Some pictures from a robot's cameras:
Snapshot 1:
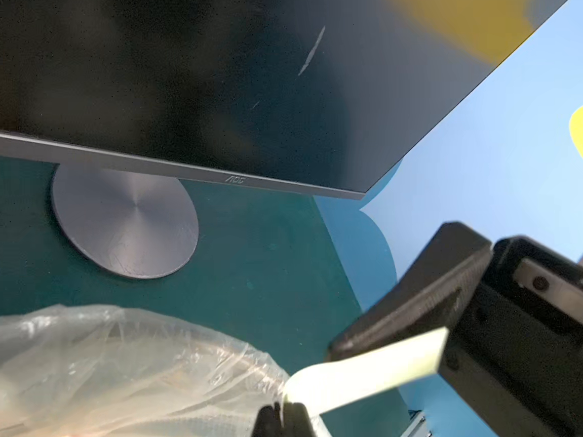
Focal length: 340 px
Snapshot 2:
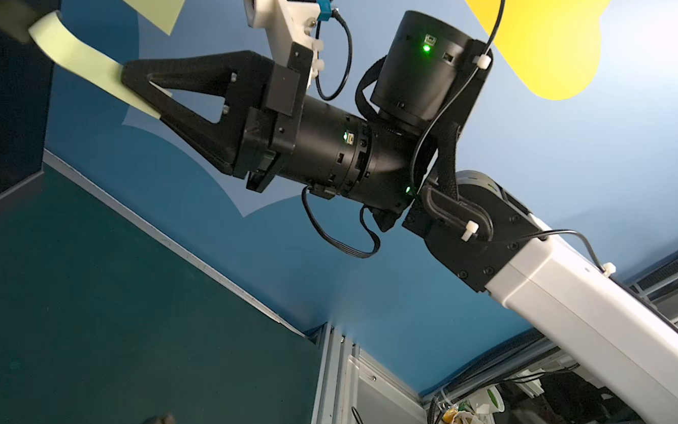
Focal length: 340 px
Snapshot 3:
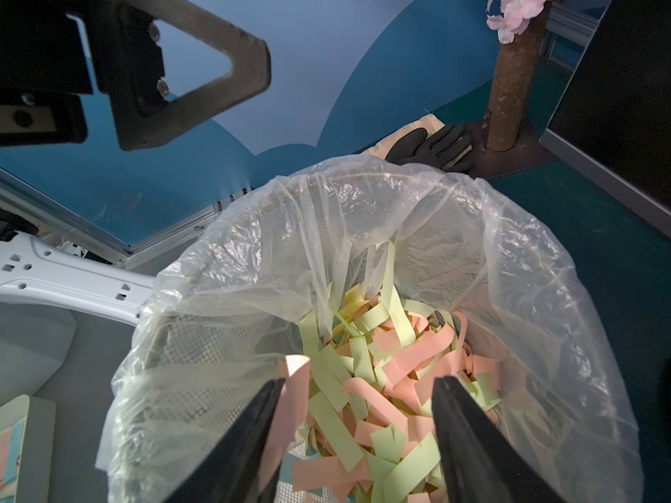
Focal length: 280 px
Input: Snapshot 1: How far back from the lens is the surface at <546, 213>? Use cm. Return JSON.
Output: {"result_cm": 64.8}
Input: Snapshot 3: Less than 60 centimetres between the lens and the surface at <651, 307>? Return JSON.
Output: {"result": true}
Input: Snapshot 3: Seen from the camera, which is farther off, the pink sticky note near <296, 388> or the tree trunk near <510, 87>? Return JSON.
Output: {"result": "tree trunk"}
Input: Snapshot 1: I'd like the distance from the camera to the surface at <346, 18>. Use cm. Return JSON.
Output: {"result_cm": 25.4}
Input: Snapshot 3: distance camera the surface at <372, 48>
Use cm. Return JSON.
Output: {"result_cm": 50.7}
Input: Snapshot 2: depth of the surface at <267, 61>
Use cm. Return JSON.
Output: {"result_cm": 21.9}
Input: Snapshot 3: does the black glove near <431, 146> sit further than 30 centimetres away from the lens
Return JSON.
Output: {"result": true}
